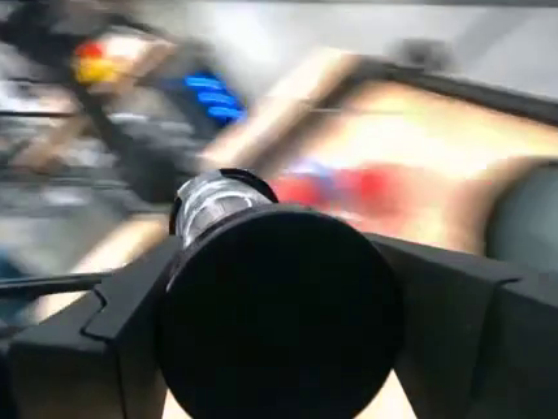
(1) Quick sanity check: is the black round disc at pixel [281, 309] closer than 0.016 m to the end effector tips?
Solution: No
